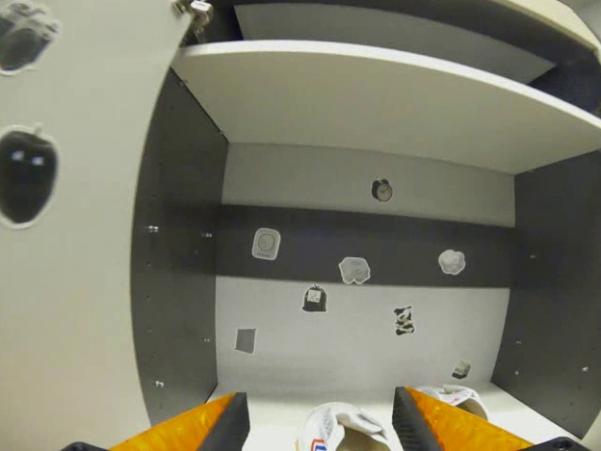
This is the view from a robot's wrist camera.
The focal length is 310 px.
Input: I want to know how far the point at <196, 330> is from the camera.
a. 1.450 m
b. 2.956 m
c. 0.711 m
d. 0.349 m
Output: d
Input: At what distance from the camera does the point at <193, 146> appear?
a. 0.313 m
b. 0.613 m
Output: a
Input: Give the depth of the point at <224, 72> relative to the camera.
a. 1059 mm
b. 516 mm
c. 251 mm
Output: c
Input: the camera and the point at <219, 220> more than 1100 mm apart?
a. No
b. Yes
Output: a
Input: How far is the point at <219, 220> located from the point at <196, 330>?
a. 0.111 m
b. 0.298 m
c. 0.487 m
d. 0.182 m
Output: d
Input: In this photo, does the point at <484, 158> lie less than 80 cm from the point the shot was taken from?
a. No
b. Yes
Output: b
